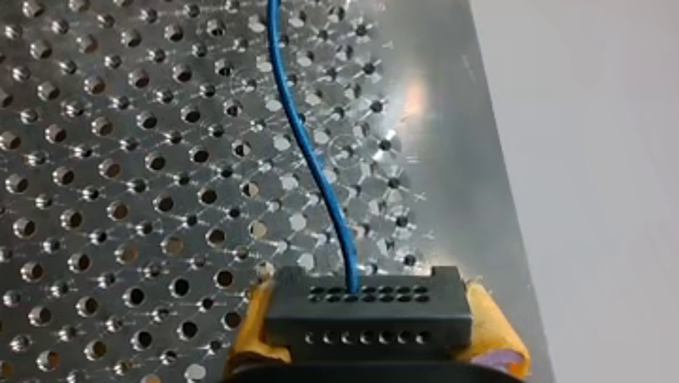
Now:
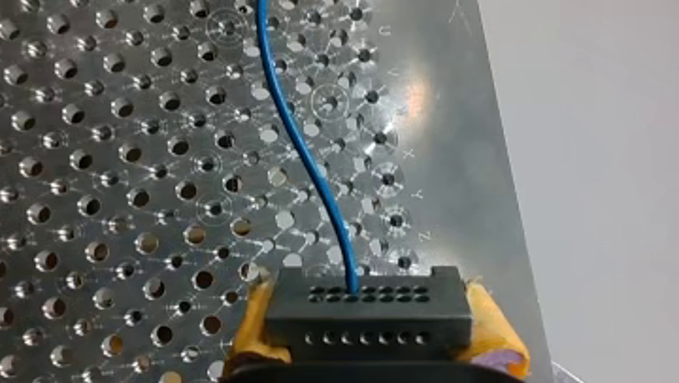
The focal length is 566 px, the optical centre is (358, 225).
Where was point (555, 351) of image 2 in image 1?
[560, 378]
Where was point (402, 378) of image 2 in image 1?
on the gripper
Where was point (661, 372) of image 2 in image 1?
out of view
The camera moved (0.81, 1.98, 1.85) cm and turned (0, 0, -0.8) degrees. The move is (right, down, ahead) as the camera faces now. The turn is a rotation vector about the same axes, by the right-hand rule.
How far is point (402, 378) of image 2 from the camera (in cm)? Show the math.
Match in image 1: it moves with the camera, so can't triangulate
Depth by eye ≈ 8.2 cm
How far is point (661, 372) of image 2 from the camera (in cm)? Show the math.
Match in image 1: out of view, so can't triangulate
Depth by eye ≈ 29.8 cm
